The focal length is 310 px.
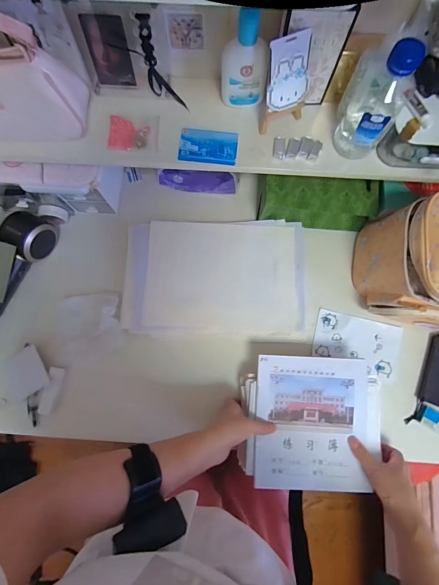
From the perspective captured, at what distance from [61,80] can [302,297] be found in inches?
18.43

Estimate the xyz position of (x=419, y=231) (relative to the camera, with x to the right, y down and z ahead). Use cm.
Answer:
(27.0, -8.2, 41.4)

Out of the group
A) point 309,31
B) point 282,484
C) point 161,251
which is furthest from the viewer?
point 161,251

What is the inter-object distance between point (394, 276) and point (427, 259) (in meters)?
0.055

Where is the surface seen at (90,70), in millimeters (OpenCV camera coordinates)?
(-185, -319, 440)

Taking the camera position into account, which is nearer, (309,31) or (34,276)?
(309,31)

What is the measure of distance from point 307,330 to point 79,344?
405mm

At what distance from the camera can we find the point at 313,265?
0.561 m

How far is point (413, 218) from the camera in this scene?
42.8 cm

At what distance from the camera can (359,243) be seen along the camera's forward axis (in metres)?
0.564

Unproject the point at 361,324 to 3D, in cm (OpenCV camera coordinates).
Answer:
(25.6, 5.8, 55.4)

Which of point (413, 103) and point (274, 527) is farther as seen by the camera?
point (274, 527)

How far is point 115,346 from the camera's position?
543 millimetres

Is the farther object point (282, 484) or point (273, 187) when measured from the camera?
point (273, 187)

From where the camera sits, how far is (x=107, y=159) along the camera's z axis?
46.5 centimetres

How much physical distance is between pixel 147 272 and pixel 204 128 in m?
0.259

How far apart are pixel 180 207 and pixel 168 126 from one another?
17.7 cm

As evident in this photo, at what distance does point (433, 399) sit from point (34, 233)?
72.9cm

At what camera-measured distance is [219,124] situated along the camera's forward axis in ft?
1.502

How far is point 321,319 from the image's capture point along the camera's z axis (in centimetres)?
55.4

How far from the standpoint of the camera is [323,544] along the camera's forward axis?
104.7 centimetres

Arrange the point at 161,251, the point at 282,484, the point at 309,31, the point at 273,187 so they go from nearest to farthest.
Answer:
1. the point at 309,31
2. the point at 282,484
3. the point at 273,187
4. the point at 161,251

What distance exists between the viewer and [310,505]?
3.664 ft
